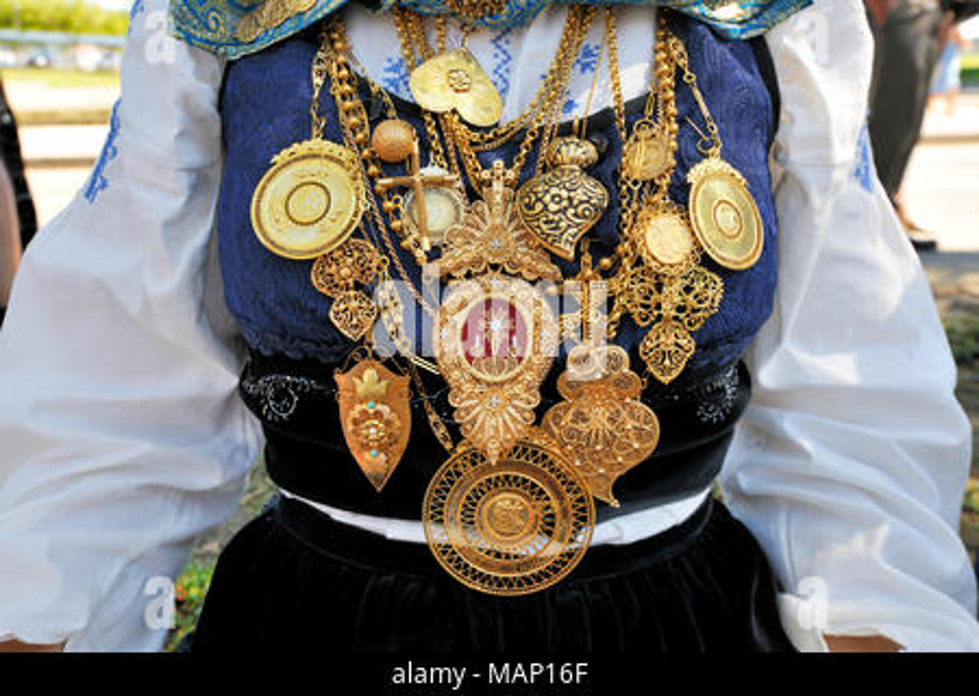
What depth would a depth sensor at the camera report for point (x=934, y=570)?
Roughly 36.6 in.
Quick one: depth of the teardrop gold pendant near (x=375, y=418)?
Close to 33.5 in.
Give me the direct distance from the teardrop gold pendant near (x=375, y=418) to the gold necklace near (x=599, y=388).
I get 5.5 in.
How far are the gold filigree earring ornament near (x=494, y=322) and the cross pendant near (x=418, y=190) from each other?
Around 3.7 in.
